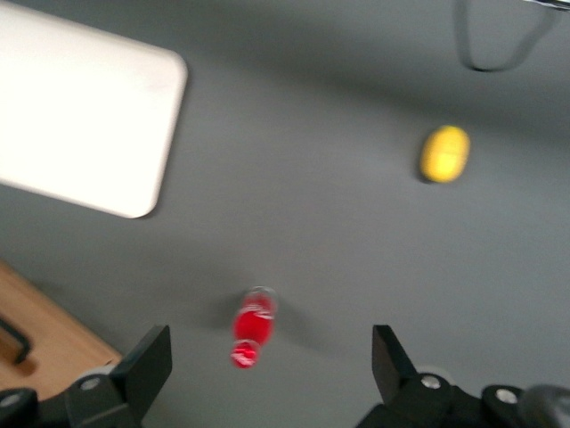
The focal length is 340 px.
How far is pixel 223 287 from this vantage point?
23.08 inches

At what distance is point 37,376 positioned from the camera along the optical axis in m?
0.468

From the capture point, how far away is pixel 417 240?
1.891 ft

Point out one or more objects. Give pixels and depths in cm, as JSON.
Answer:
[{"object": "tray", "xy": [79, 116], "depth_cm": 55.0}]

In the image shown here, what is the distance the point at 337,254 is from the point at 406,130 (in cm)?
23.2

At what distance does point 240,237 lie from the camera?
0.576 metres

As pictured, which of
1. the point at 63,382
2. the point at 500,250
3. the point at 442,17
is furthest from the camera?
the point at 500,250

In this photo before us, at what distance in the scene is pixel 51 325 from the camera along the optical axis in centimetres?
54.8

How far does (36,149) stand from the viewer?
55.5 centimetres

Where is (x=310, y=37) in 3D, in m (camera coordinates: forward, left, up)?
(0.539, -0.034, 0.280)

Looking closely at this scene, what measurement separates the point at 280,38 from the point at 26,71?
40.9 cm

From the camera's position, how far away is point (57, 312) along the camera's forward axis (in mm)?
579

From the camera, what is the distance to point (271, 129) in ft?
1.821

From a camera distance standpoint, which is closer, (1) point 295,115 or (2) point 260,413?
(1) point 295,115

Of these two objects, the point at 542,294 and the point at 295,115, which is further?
the point at 542,294

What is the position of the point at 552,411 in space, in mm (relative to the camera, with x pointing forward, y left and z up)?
(89, -68, -51)

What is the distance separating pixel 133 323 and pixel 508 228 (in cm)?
66.4

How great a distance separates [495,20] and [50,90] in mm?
718
